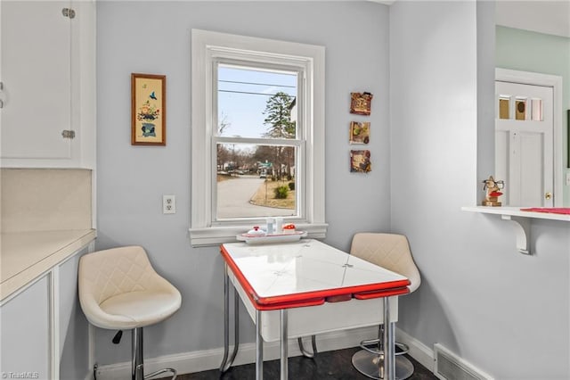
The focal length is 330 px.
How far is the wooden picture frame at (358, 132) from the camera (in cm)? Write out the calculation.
Edges: (359, 121), (359, 144)
Physical span ≈ 17.7 cm
Apparent span = 144 - 121 = 23 px
Depth = focal length × physical span / apparent span = 330 × 17.7 / 23 = 254.0 cm
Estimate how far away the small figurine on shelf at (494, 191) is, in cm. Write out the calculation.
Edges: (491, 175), (491, 206)
Physical span ≈ 16.7 cm
Apparent span = 206 - 175 = 31 px
Depth = focal length × physical span / apparent span = 330 × 16.7 / 31 = 177.8 cm
